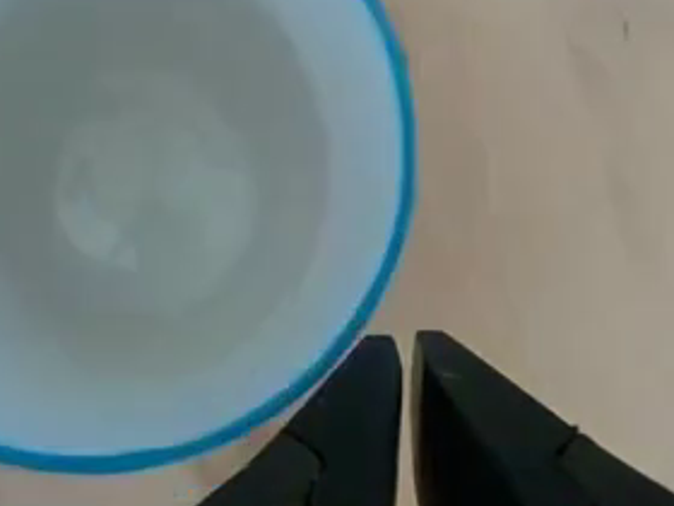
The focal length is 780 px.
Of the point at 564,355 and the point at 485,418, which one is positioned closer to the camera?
the point at 485,418

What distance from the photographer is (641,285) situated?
23.8 centimetres

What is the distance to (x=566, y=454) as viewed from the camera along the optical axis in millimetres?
69

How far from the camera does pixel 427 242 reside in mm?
224

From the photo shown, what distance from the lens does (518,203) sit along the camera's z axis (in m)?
0.230

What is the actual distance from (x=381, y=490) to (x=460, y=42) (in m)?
0.184

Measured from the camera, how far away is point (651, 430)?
0.784ft

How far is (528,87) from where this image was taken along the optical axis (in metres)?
0.230

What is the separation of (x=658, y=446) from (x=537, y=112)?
0.357 feet

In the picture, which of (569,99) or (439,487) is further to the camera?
(569,99)

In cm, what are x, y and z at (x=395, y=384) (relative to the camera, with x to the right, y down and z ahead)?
(0.7, 1.5, 8.7)

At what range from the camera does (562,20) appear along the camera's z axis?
0.232m

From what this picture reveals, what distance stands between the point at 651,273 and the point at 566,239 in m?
0.030

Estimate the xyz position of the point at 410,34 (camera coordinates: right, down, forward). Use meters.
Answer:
(0.021, -0.063, 0.223)

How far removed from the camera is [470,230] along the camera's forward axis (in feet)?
0.744

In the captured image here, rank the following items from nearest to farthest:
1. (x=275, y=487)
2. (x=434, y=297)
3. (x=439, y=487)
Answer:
(x=275, y=487) < (x=439, y=487) < (x=434, y=297)

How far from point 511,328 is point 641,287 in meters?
0.044

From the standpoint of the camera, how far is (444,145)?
0.225 meters

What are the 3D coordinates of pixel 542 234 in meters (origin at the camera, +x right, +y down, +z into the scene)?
(0.061, -0.005, 0.231)

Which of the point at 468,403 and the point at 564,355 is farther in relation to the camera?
the point at 564,355

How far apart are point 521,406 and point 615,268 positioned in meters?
0.169

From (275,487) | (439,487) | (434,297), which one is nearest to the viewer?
(275,487)

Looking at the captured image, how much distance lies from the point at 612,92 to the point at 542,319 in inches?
2.84
